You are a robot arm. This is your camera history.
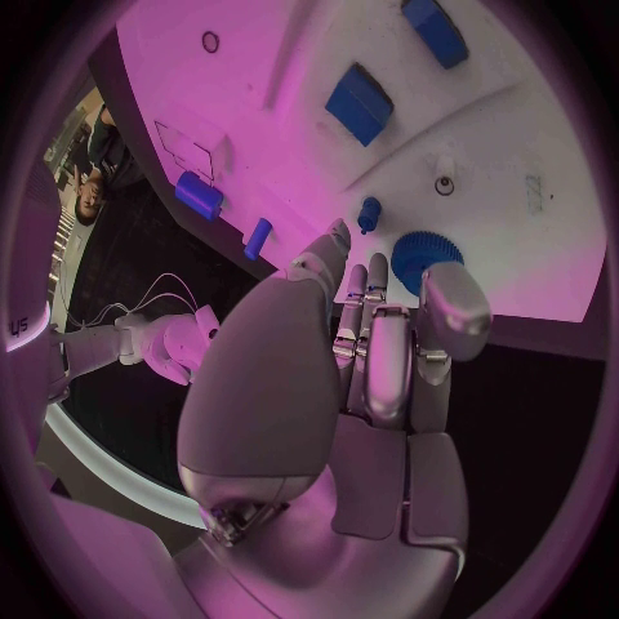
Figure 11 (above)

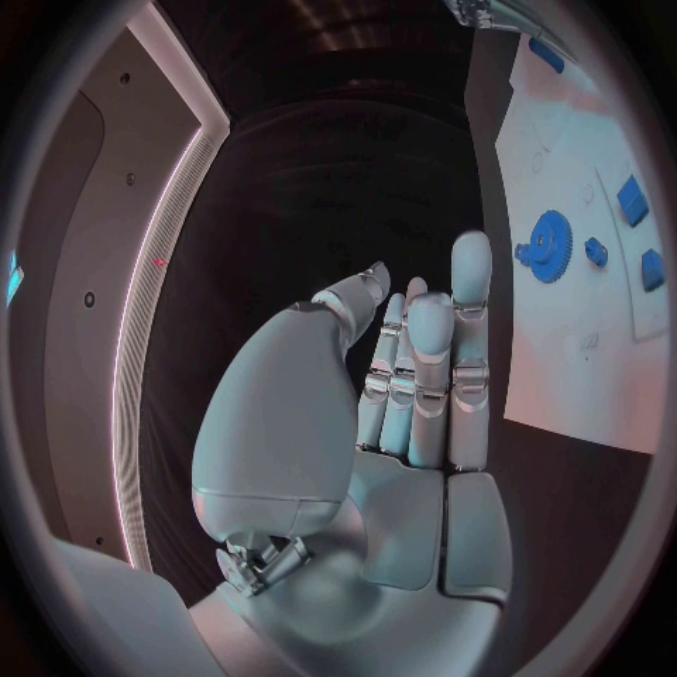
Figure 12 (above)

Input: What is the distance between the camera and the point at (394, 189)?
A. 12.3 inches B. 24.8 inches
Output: B
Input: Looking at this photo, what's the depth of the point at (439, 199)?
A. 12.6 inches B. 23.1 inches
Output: B
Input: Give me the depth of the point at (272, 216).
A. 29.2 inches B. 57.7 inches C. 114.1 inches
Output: A
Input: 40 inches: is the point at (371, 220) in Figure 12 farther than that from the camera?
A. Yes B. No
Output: B
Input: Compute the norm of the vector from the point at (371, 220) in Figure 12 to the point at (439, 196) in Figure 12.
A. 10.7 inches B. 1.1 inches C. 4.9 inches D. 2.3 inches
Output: A
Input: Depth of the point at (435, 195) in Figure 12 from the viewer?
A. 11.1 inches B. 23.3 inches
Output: B
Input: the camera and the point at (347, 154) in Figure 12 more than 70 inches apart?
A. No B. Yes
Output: A
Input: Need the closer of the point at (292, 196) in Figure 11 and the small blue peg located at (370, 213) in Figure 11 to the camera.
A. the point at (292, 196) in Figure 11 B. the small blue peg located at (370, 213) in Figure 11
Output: B
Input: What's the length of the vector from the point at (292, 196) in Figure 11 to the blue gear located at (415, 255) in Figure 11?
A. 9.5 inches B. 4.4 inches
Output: B
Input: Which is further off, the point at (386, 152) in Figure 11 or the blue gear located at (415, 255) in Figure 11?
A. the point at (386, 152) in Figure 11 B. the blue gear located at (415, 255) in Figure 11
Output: B
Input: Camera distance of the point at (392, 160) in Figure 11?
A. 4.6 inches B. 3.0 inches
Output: B
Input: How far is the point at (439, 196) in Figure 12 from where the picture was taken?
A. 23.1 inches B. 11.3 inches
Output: A
